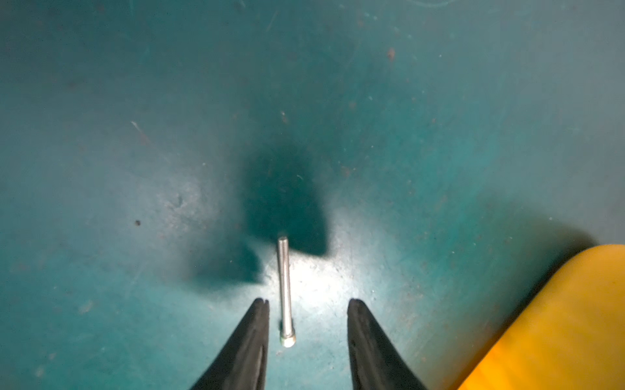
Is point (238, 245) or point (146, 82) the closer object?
point (146, 82)

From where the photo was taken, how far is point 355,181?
10.1 centimetres

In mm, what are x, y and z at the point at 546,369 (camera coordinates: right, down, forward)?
(133, 94, 122)

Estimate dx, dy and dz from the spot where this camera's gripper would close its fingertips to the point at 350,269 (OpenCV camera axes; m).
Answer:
(0.021, -0.012, 0.018)

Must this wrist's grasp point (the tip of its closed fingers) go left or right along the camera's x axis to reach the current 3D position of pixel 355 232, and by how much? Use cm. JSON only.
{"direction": "right", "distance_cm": 2.2}

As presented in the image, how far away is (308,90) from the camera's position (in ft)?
0.285

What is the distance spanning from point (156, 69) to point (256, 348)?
9.5 cm

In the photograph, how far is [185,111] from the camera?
8.1cm

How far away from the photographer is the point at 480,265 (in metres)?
0.130

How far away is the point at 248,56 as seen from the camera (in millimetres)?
80

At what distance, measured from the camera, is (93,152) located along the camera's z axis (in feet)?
0.258

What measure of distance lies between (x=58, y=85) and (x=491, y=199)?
0.192 meters

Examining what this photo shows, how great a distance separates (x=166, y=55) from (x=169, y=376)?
0.137 m

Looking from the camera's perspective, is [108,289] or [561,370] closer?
[108,289]

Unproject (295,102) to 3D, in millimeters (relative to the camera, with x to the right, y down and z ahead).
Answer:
(-6, -32, 87)

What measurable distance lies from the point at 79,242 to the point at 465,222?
179 millimetres

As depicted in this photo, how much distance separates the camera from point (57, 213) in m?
0.082

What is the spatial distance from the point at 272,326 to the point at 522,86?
166 mm

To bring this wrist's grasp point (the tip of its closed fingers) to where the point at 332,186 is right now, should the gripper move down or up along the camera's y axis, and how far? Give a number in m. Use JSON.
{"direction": "up", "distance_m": 0.052}

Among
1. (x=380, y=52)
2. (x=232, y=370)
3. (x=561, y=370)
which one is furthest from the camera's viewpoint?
(x=561, y=370)

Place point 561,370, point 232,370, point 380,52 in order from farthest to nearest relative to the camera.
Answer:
point 561,370 > point 380,52 > point 232,370

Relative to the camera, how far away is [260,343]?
78 millimetres

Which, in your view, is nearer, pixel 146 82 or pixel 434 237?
pixel 146 82

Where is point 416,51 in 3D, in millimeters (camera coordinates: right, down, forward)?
(44, -54, 91)

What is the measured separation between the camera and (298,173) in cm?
9.5

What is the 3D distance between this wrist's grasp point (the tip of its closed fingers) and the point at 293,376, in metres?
0.059

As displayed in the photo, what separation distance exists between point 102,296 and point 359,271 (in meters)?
0.117
